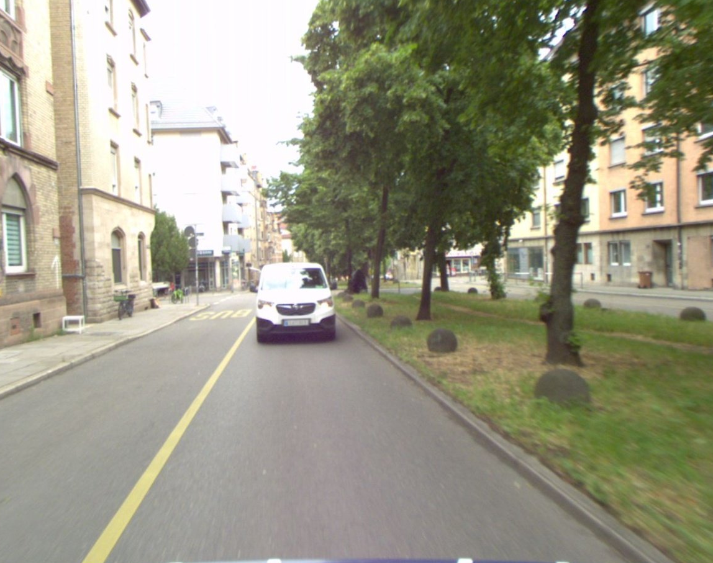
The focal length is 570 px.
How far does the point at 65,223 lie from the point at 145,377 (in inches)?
453

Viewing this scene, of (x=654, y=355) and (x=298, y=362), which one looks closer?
(x=654, y=355)

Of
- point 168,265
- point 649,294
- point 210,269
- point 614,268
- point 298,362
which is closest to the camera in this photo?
point 298,362

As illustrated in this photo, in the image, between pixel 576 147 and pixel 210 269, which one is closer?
pixel 576 147

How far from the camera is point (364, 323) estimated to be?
16.6 meters

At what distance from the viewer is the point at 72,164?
18.2 m

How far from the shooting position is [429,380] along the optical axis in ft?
27.2

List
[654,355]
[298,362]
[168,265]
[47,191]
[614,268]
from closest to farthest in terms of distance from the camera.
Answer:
[654,355], [298,362], [47,191], [614,268], [168,265]

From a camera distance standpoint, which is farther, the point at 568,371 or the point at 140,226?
the point at 140,226

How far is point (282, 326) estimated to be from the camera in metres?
11.9

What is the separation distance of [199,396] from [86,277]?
43.4 ft

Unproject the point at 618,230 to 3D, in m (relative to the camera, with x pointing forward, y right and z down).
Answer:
(34.19, 14.11, -2.87)

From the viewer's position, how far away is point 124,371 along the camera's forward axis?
1015 cm

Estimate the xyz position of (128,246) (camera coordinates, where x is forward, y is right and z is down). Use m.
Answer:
(22.42, -9.73, -1.45)

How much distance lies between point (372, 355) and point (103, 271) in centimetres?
1235

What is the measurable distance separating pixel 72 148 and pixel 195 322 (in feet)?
24.6

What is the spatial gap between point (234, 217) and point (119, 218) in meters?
32.3

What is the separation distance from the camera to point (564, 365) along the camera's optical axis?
7.59 m

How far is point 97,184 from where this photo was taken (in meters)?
18.8

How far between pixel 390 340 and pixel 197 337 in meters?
5.72

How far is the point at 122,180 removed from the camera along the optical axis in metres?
21.9

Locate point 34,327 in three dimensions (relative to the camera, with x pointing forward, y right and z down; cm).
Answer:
(1382, -861, 122)

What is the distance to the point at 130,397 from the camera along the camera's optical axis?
7708mm
